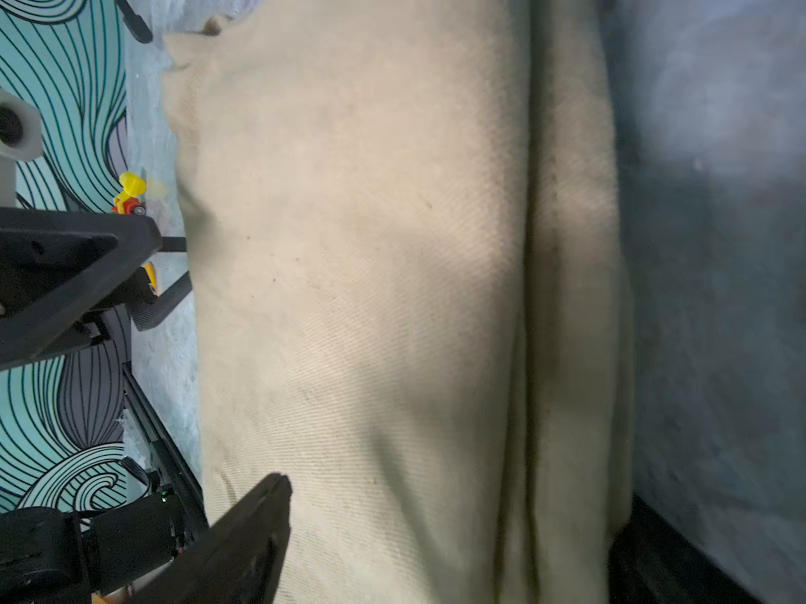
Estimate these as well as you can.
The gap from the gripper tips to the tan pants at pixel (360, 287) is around 5.8 cm.
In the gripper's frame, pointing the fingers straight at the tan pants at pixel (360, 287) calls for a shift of 2.1 cm left and 4.6 cm up.
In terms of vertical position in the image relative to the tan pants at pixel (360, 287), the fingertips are further down.
